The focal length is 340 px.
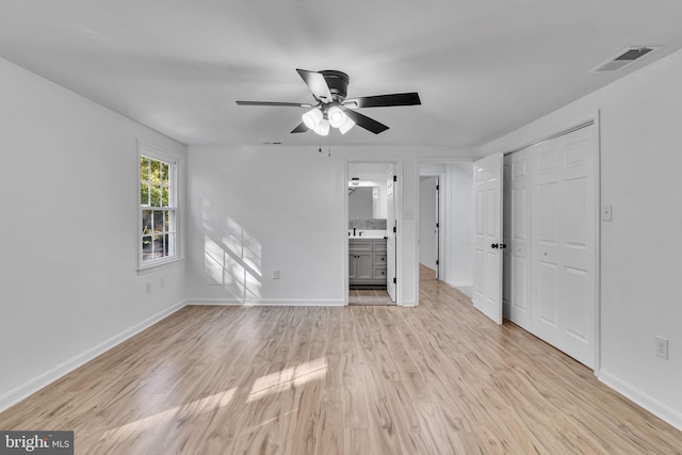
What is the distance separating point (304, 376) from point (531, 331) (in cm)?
264

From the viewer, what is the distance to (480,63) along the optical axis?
7.49ft

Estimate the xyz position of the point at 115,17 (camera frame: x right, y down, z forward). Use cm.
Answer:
(-118, -110, 177)

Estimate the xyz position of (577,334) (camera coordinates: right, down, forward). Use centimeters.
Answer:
(215, 97, 310)

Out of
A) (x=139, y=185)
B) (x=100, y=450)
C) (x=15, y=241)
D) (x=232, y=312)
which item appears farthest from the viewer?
(x=232, y=312)

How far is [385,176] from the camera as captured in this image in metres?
7.02

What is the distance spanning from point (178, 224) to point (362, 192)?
3.69m

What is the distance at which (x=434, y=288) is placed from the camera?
6.21 m

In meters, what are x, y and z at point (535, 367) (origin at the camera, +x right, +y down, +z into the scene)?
(1.69, 1.21, 2.95)

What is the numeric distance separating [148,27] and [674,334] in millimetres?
3655

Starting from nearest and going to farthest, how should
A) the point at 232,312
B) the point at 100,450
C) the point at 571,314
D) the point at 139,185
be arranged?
1. the point at 100,450
2. the point at 571,314
3. the point at 139,185
4. the point at 232,312

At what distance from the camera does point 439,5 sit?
5.42 feet

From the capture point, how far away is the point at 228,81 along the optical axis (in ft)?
8.52

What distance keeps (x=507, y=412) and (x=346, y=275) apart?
296cm

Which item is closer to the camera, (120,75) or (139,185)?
(120,75)

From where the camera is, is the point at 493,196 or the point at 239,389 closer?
the point at 239,389

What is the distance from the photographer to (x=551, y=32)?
1903 mm

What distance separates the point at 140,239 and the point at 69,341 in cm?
130

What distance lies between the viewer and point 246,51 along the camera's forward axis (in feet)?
6.95

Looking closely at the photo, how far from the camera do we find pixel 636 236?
242 cm

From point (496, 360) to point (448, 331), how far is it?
0.81 meters

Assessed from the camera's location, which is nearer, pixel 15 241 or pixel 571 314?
pixel 15 241

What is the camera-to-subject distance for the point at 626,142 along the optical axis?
251cm
